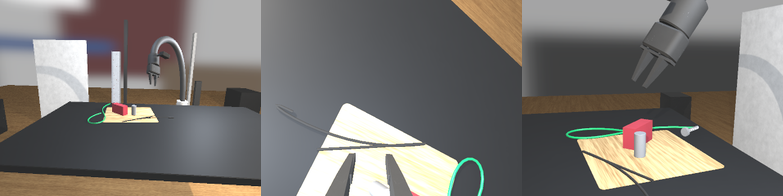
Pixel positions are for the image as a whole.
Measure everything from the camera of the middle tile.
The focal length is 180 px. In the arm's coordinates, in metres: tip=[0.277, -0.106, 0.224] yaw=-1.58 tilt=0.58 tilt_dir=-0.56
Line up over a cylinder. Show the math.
Cylinder: at (380, 193)
Going straight down, the gripper lands at: (337, 146)
Gap right in the image: about 0.070 m
Gap up in the image: about -0.077 m
Image right, in the arm's axes = (cos(yaw), sin(yaw)) = (cos(-1.58), sin(-1.58)) = (-0.009, -1.000)
Image up, in the arm's axes = (-sin(yaw), cos(yaw)) = (1.000, -0.009)
Move = gap right * image right + gap up * image up = 0.070 * (-0.009, -1.000) + (-0.077) * (1.000, -0.009) = (-0.078, -0.069) m
Target = tip + move = (0.277, -0.106) + (-0.078, -0.069) = (0.199, -0.175) m
Distance to move = sqrt((-0.078)^2 + (-0.069)^2) = 0.104 m
Lined up to begin with (within 0.02 m)? 0.104 >= 0.02, so no
